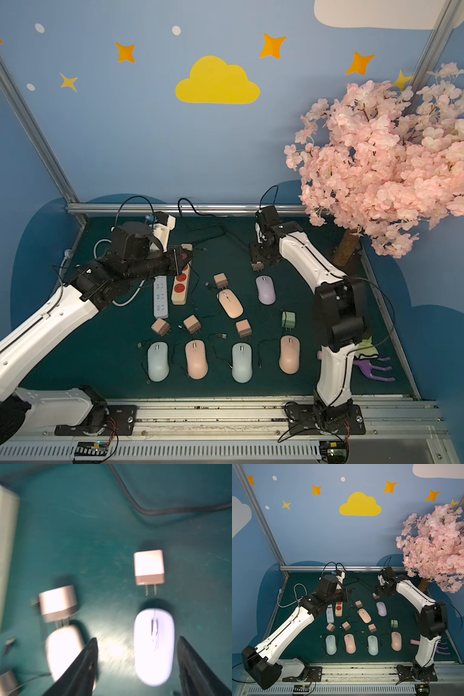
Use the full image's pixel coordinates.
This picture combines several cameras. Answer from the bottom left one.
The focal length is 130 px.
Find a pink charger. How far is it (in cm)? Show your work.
Pixel: (149, 567)
Edges: (134, 574), (164, 571)
Size in pixels = √((164 − 134)² + (574 − 571)²) = 30 px
Actual size ≈ 4.3 cm
Distance from the camera = focal length × actual size ÷ size in pixels = 130 × 4.3 ÷ 30 = 18.6 cm
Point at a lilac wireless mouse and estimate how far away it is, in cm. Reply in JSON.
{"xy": [153, 646], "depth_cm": 18.6}
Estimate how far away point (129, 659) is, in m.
0.221
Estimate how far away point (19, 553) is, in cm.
23.7
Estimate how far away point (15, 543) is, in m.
0.237
